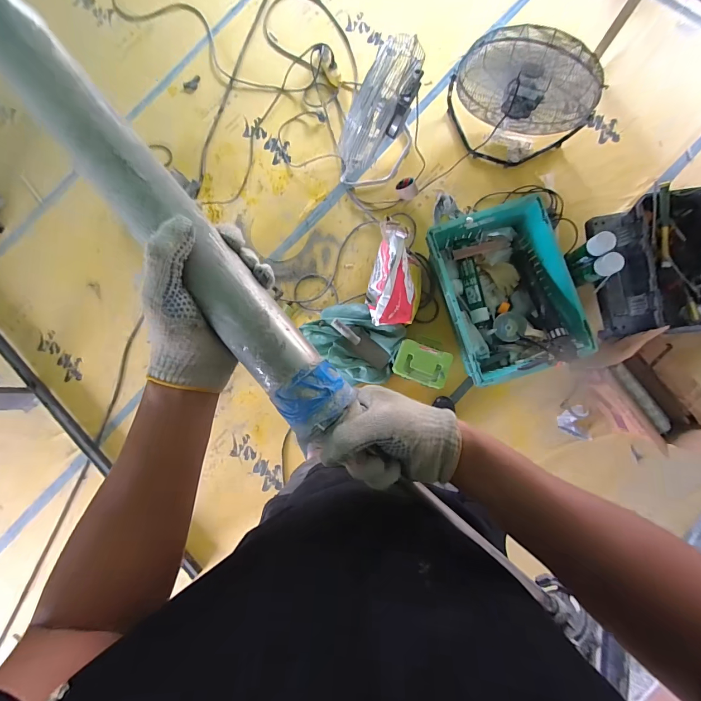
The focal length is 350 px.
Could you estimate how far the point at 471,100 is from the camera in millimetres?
1314

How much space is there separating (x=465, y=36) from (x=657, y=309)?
4.620 feet

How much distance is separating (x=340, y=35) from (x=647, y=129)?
1.33m

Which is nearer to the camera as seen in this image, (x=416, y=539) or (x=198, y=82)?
(x=416, y=539)

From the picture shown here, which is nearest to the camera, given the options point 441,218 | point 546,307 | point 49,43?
point 49,43

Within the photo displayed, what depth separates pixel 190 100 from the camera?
1.55 m

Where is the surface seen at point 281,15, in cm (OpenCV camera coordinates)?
(-30.6, -147.6, 154.1)

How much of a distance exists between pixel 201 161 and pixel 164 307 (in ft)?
5.21

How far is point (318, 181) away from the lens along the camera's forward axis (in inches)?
59.89

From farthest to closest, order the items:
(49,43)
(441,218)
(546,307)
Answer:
1. (441,218)
2. (546,307)
3. (49,43)

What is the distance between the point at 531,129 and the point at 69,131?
1.53 meters

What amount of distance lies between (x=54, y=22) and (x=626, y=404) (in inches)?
108.77

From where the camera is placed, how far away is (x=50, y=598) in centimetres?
29.9

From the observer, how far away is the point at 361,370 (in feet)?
4.28

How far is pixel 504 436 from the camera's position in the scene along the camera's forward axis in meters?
1.49

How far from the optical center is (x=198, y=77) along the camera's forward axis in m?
1.55

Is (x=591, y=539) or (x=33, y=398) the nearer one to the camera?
(x=591, y=539)

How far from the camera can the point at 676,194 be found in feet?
3.91

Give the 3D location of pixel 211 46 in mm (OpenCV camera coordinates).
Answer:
(-617, -1349, 1551)

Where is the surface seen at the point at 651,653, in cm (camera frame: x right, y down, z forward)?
(22.2, 22.3, 25.8)

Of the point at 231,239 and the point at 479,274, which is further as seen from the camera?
the point at 479,274

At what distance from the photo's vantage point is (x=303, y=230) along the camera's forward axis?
1501 millimetres

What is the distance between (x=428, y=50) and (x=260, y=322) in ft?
6.35
